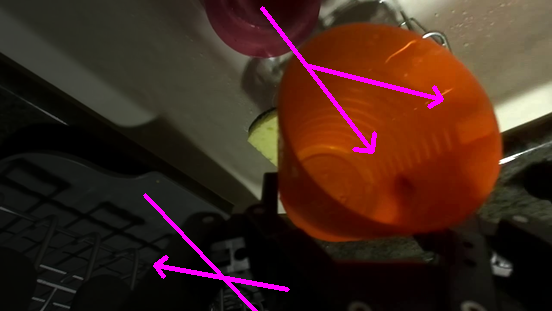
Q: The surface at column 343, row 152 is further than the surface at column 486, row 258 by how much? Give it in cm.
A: About 8.5 centimetres.
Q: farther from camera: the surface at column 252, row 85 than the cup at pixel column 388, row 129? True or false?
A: True.
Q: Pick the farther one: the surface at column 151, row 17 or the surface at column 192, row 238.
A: The surface at column 151, row 17.
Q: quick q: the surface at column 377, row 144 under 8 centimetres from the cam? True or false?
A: False.
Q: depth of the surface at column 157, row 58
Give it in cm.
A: About 32.4 centimetres.
